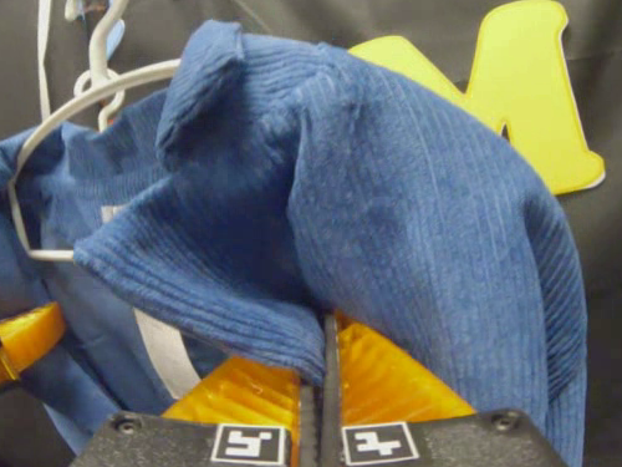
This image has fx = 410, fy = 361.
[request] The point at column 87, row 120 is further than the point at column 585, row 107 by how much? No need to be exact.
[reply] 11 inches.
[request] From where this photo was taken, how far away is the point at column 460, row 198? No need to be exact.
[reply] 4 inches.
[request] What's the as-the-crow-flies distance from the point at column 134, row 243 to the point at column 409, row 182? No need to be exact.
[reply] 3 inches.
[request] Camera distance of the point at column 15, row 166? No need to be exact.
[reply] 8 inches.
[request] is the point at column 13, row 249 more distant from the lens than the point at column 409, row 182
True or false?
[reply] True.
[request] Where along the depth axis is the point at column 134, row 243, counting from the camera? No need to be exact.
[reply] 4 inches.
